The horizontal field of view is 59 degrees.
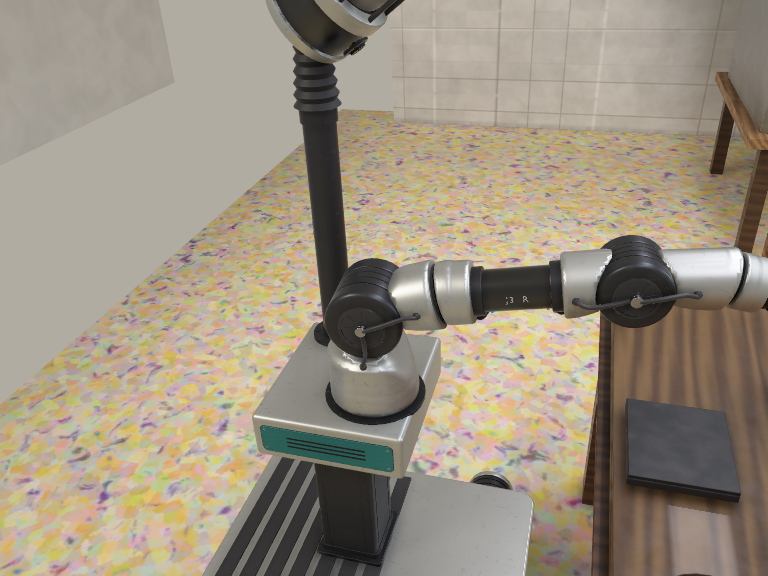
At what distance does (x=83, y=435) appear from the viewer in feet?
8.03

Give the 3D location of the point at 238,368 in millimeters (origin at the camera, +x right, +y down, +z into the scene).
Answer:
(-585, 324, 2752)

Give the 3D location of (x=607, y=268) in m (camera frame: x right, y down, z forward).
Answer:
(0.282, -0.025, 0.864)

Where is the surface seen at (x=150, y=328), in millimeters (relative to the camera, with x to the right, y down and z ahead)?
(-1036, 180, 3035)

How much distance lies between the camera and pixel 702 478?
3.633 feet

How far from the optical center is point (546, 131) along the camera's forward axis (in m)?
5.13

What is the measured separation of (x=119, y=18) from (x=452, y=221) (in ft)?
13.37

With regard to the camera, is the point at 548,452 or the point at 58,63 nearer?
the point at 548,452

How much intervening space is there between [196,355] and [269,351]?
0.30 meters

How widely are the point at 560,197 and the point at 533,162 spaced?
602mm

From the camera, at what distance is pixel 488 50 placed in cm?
501.6

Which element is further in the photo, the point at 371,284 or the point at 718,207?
the point at 718,207

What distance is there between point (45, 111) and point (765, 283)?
5.68 m

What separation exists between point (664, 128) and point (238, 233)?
316.8 cm

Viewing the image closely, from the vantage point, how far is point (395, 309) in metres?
0.93

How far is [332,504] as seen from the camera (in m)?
1.17

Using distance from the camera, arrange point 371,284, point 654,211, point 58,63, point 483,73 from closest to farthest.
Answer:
1. point 371,284
2. point 654,211
3. point 483,73
4. point 58,63

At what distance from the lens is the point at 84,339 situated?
9.784 feet

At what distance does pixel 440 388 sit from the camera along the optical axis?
2587 millimetres

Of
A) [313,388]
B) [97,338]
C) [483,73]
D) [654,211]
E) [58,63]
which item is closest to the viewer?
[313,388]

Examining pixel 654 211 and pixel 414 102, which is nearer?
pixel 654 211

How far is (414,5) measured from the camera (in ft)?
16.41

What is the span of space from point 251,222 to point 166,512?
6.975 ft
